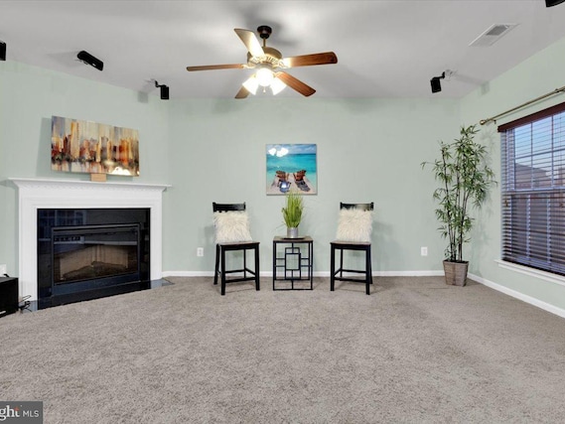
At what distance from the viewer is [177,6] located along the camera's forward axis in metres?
2.22

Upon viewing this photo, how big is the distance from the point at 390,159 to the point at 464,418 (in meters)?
3.24

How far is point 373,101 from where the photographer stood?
4.02 m

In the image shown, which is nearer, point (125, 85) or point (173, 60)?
point (173, 60)

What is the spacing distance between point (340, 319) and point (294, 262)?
1.56m

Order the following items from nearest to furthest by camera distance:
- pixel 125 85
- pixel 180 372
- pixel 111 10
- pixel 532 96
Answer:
pixel 180 372 < pixel 111 10 < pixel 532 96 < pixel 125 85

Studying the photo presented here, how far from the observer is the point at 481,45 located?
266cm

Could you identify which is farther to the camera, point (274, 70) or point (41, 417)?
point (274, 70)

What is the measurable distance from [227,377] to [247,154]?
9.67 feet

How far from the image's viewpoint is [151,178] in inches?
156

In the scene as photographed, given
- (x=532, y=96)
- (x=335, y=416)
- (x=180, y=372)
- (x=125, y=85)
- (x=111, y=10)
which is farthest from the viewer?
(x=125, y=85)

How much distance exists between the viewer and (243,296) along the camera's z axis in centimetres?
318

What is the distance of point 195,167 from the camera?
4.09 meters

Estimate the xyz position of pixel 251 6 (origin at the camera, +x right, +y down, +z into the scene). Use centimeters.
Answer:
(-22, -150, 218)

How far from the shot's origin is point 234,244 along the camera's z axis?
333cm

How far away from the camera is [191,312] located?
272 cm

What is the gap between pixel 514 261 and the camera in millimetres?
3121

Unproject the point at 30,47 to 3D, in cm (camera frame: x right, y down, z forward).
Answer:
(-231, -152, 281)

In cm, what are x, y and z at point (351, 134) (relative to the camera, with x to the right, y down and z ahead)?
(94, -106, 403)

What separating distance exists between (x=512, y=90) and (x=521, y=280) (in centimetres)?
199

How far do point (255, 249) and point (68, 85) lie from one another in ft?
9.05

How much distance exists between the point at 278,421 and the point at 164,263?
3188mm

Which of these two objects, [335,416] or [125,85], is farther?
[125,85]
